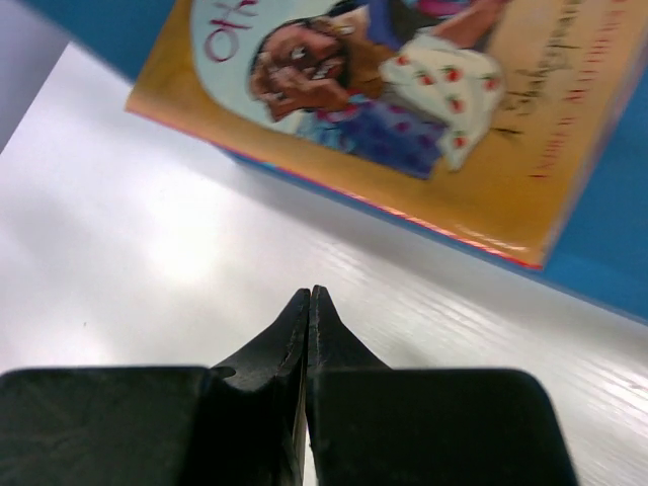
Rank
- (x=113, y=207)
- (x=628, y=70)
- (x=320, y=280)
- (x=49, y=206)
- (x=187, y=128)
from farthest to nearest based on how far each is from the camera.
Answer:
(x=49, y=206), (x=113, y=207), (x=320, y=280), (x=187, y=128), (x=628, y=70)

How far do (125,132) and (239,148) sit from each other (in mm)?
239

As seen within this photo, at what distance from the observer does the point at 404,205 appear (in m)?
0.124

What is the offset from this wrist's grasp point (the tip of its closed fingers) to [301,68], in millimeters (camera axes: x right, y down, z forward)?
(-4, -88, 5)

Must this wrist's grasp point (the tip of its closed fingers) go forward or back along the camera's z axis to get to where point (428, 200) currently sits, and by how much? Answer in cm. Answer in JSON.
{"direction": "back", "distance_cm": 2.8}

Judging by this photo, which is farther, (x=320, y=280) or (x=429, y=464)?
(x=320, y=280)

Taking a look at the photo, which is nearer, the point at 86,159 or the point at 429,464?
the point at 429,464

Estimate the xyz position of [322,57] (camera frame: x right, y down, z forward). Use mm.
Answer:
(-1, -71, 150)

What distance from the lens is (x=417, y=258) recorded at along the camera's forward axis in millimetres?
213

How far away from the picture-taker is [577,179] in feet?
0.350

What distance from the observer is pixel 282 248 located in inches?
9.74

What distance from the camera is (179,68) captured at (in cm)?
18.5

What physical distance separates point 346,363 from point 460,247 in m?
0.142

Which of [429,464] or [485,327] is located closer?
[429,464]

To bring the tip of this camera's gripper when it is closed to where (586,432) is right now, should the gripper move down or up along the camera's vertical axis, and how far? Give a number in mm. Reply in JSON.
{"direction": "down", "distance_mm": 58}

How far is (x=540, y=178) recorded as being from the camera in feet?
0.357

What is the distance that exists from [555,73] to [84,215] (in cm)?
35.0

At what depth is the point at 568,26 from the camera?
0.113 meters

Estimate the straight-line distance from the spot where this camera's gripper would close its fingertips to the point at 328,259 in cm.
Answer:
8.5

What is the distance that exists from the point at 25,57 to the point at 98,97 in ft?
0.498

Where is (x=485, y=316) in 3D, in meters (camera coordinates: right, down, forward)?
(0.077, 0.034, 0.191)

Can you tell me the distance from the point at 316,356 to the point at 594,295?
0.143 meters

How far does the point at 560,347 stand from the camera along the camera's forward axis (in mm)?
176

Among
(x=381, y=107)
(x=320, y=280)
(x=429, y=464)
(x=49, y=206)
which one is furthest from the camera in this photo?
(x=49, y=206)

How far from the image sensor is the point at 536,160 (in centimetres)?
11.0

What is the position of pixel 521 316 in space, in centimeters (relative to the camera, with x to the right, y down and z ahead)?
(9.1, 3.3, 18.5)

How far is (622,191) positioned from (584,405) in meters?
0.094
